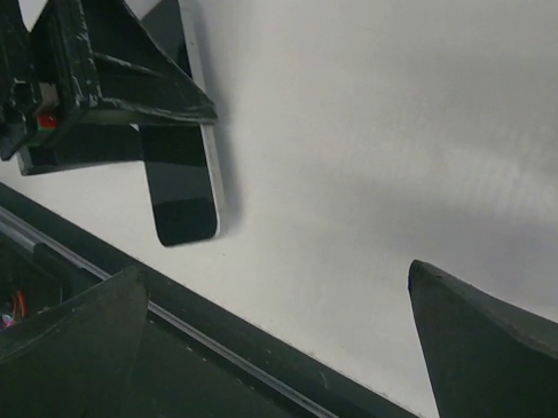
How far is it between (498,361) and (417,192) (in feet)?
0.411

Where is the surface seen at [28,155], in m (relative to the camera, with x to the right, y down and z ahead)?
(-0.143, -0.031, 0.254)

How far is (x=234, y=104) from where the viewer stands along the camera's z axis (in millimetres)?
265

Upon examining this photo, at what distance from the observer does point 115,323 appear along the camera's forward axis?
0.120 m

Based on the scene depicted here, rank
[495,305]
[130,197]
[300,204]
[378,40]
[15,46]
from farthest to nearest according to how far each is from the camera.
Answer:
[130,197]
[300,204]
[378,40]
[15,46]
[495,305]

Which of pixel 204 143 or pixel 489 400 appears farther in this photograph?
pixel 204 143

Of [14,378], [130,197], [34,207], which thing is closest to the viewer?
[14,378]

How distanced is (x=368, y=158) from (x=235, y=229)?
0.313ft

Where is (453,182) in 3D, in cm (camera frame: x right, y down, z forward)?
(7.7, -1.2, 19.7)

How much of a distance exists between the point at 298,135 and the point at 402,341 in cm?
11.8

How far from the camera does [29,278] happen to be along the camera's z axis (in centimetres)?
40.9

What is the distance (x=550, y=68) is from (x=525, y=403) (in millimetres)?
144

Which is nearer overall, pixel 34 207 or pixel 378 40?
pixel 378 40

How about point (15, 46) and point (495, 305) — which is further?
point (15, 46)

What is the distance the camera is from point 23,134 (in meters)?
0.203

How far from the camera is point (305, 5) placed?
0.233 m

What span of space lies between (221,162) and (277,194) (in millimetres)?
45

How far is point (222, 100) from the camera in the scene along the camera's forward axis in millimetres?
270

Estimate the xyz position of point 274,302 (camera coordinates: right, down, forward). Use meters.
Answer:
(-0.003, 0.055, 0.259)

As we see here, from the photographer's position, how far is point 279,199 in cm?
25.2

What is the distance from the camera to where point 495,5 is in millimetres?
183

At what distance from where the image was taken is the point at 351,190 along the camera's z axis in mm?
226

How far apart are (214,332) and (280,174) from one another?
117mm
